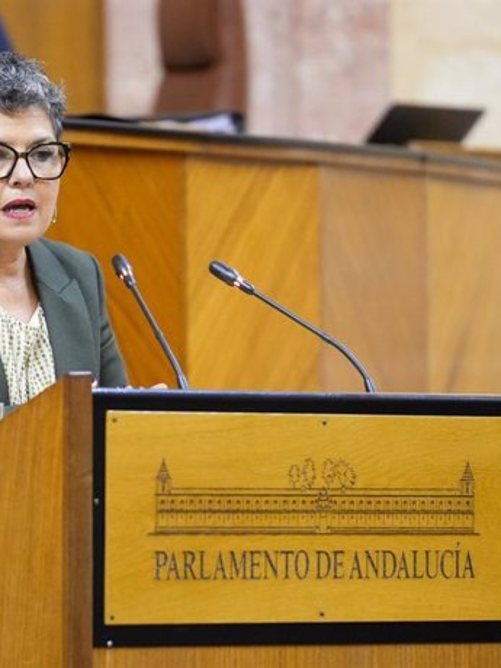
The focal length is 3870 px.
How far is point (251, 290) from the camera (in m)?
5.941
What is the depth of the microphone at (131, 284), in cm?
607.0
